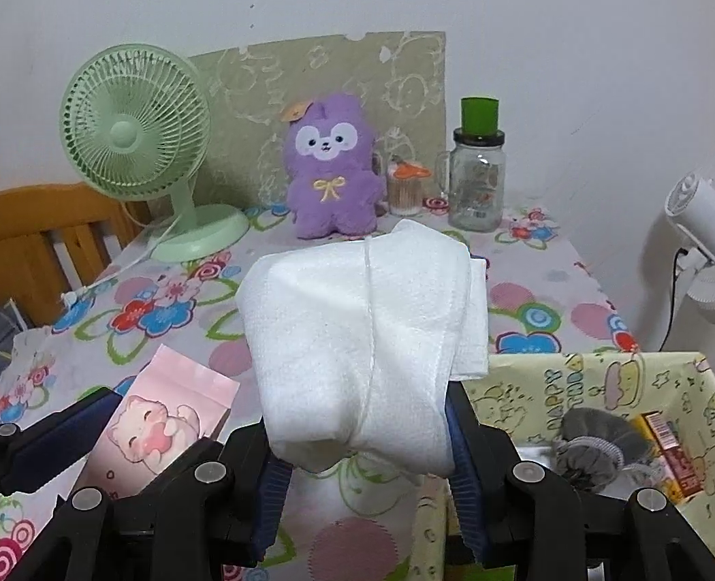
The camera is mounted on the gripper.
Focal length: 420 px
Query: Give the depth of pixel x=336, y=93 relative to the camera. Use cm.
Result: Maybe 61.5 cm.
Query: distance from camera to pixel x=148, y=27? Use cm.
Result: The camera is 54.3 cm from pixel x=148, y=27.
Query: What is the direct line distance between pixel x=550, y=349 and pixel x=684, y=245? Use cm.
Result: Just about 46.8 cm.
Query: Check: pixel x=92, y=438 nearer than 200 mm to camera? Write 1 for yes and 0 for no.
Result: 1
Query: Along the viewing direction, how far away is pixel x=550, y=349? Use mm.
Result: About 373 mm from the camera.
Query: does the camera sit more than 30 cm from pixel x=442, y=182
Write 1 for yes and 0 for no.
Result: 1
